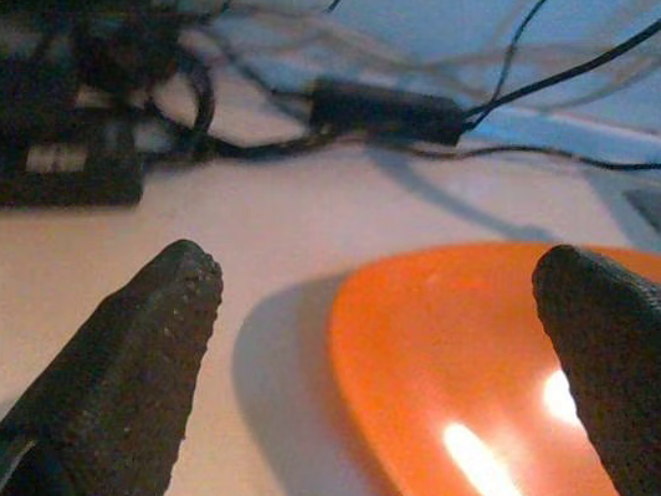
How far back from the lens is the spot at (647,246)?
35.0 cm.
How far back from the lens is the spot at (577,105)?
44.6 cm.
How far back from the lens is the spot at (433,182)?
37.3 cm.
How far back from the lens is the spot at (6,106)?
21.7 cm.
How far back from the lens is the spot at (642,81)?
42.4 cm.
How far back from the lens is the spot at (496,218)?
34.4 cm.
